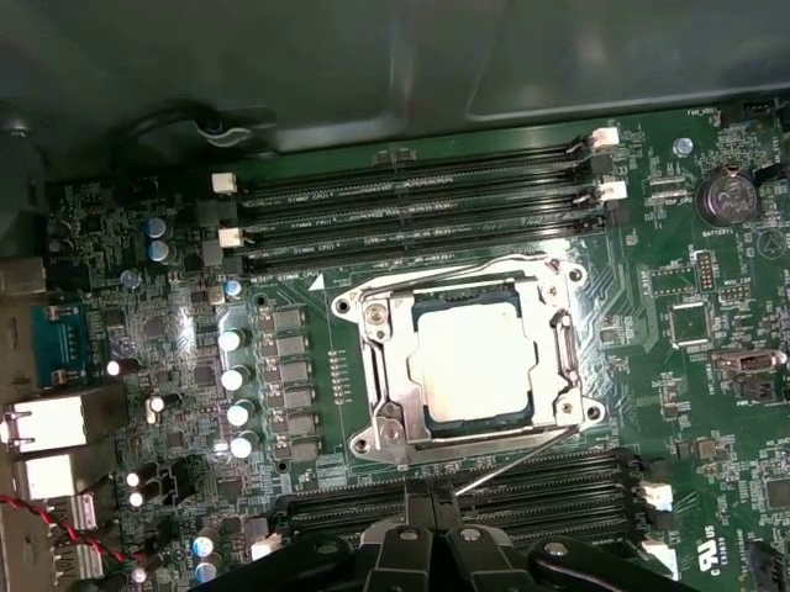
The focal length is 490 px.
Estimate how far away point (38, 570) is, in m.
0.168
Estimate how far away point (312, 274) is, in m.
0.194
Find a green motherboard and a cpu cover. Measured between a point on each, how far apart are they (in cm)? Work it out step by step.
Green motherboard: pixel (642, 369), depth ≈ 19.8 cm
Cpu cover: pixel (394, 369), depth ≈ 18.9 cm
Difference across the image ≈ 10.1 cm
Depth difference = 19.8 - 18.9 = 0.9 cm
Straight-line distance = √(difference across the image² + depth difference²) = √(10.1² + 0.9²) = 10.1 cm
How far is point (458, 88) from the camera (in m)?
0.163
